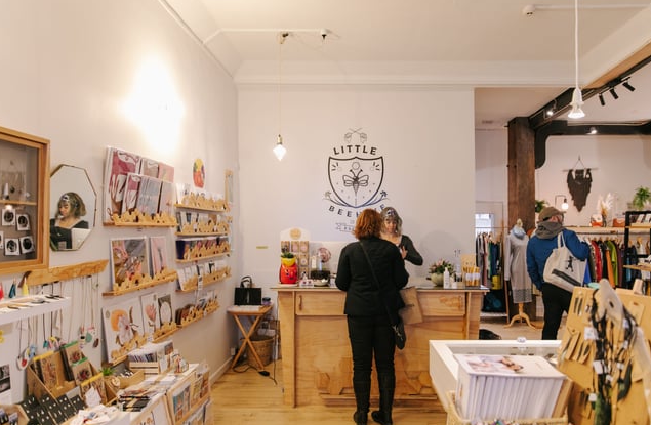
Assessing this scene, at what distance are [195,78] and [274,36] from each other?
0.99 metres

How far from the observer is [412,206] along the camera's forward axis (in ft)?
16.6

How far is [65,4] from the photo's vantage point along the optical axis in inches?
83.5

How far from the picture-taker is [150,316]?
9.46 feet

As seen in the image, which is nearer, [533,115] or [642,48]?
[642,48]

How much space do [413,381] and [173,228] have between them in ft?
7.63

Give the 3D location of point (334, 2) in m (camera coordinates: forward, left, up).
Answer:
(3.59, -0.08, 1.78)

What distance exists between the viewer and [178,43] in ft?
11.5

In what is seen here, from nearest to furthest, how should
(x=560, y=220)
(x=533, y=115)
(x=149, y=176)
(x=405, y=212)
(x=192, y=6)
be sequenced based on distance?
1. (x=149, y=176)
2. (x=192, y=6)
3. (x=560, y=220)
4. (x=405, y=212)
5. (x=533, y=115)

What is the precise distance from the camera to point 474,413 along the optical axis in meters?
1.29

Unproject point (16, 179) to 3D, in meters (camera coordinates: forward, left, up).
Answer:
(1.74, 1.27, 0.13)

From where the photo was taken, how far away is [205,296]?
3.92 meters

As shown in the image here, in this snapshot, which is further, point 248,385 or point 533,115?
point 533,115

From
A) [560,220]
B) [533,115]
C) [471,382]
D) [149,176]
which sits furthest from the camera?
[533,115]

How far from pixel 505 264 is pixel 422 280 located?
3.59m

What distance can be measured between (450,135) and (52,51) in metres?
4.11

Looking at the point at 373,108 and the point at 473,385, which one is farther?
the point at 373,108

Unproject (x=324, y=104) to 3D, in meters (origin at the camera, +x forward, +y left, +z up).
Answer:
(5.09, 0.01, 1.29)

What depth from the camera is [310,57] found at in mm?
4833

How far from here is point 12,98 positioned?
1788mm

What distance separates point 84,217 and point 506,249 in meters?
6.19

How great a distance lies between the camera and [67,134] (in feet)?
7.01

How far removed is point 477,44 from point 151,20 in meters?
3.20
